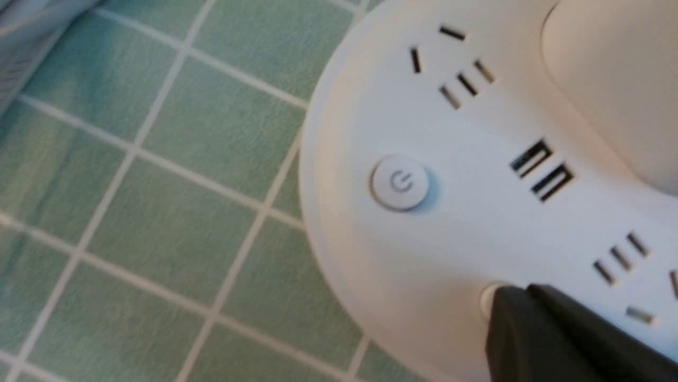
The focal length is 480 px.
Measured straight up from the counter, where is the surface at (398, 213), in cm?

3.3 cm

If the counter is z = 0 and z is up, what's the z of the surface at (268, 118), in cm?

0.0 cm

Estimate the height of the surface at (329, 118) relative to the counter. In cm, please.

2.9 cm

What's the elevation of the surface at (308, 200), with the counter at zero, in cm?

2.6 cm

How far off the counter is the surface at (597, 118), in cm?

3.6 cm

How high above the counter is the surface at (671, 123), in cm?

5.4 cm

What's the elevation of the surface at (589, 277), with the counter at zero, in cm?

3.2 cm

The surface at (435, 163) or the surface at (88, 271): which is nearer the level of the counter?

the surface at (88, 271)

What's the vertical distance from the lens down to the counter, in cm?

15.8 cm

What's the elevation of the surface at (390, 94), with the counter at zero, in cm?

3.2 cm

